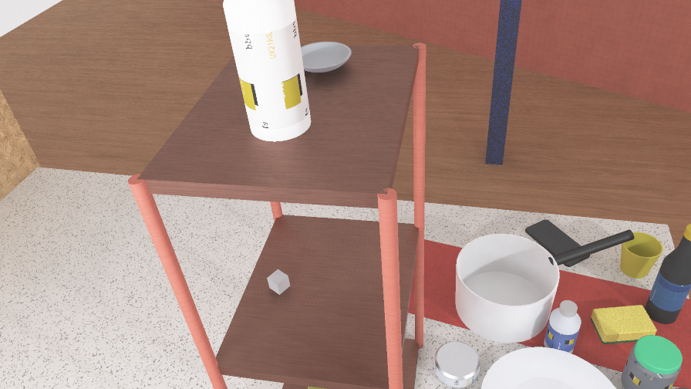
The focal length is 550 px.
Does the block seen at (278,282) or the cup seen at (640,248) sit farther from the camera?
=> cup
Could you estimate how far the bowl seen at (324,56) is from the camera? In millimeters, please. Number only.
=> 710
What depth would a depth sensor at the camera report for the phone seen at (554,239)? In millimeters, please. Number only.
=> 1313
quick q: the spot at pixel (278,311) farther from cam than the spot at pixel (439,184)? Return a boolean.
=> false
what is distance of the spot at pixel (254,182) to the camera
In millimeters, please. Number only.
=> 520
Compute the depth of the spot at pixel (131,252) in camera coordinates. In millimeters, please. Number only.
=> 1414
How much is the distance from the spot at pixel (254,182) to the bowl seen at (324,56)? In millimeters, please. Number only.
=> 258
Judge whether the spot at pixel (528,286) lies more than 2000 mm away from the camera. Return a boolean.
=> false
